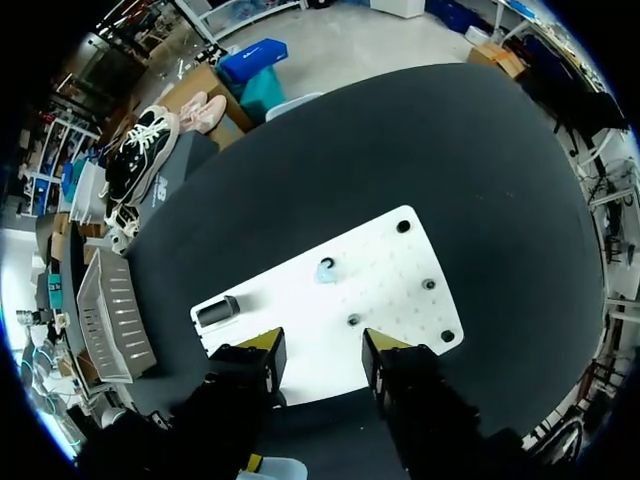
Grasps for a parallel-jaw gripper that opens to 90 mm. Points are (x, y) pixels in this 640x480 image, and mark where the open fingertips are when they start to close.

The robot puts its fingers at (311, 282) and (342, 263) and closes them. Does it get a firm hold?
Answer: Yes

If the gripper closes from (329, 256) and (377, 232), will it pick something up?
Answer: No

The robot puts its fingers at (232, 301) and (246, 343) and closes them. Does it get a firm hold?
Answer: No

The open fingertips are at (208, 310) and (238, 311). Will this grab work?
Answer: No

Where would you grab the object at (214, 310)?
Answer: [[216, 293], [231, 327]]

